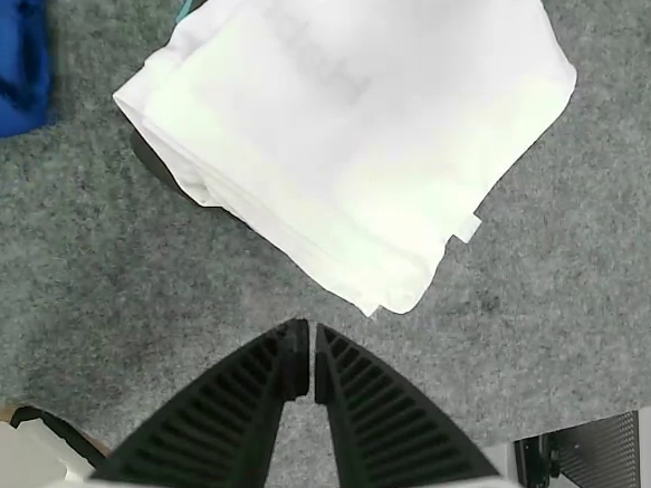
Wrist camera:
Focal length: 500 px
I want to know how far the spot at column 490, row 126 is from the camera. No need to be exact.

~22 cm

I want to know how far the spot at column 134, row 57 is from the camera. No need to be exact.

~24 cm

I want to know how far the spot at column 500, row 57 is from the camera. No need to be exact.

~21 cm

